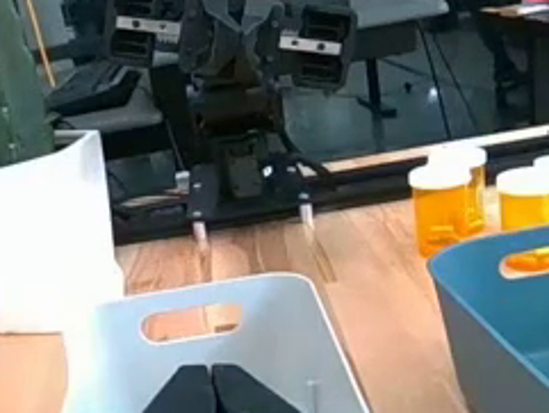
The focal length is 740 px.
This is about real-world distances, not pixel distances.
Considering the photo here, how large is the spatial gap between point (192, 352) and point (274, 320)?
5.0 centimetres

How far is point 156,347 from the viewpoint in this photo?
1.357 feet

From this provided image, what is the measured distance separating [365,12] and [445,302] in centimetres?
87.9

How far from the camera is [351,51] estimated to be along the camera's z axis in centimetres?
60.8

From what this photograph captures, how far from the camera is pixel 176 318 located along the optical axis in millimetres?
478

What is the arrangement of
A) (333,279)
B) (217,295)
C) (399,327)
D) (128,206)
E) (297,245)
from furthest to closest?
(128,206)
(297,245)
(333,279)
(399,327)
(217,295)

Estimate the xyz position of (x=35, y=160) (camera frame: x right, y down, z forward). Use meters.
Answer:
(-0.174, -0.034, 0.525)

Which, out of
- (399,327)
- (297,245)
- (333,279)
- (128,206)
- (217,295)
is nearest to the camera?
(217,295)

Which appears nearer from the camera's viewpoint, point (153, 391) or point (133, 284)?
point (153, 391)

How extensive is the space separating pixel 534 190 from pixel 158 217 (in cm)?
36.6

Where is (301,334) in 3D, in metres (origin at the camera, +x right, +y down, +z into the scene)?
(0.014, 0.068, 0.400)

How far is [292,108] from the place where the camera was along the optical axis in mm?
817

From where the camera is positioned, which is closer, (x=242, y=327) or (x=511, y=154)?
(x=242, y=327)

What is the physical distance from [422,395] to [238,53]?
0.279m

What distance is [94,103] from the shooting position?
1.182 meters

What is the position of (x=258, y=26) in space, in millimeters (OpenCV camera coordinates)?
(-14, -128, 549)

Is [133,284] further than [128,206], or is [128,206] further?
[128,206]

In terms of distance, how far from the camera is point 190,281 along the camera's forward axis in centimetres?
63.4

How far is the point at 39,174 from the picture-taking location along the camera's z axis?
52.8 centimetres

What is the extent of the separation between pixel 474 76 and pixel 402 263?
324.3cm

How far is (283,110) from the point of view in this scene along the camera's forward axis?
2.469 feet

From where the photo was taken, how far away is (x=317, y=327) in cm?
38.4

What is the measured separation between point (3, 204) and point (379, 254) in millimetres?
307
